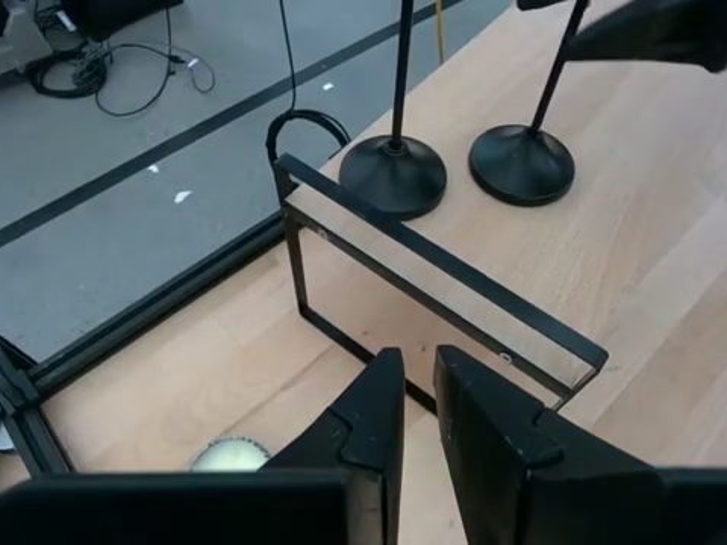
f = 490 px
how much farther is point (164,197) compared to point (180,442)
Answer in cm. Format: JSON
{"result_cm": 126}
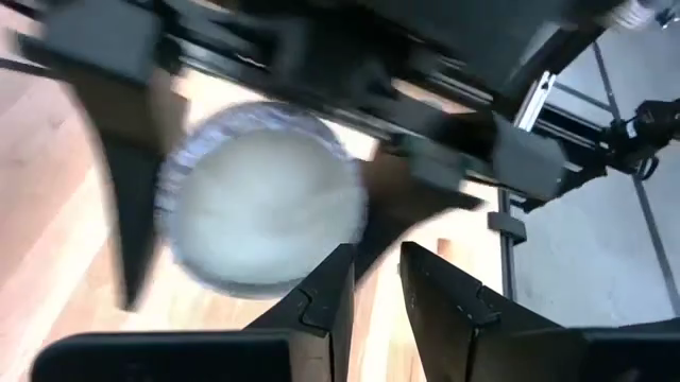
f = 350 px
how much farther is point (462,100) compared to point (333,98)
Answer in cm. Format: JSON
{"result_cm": 46}
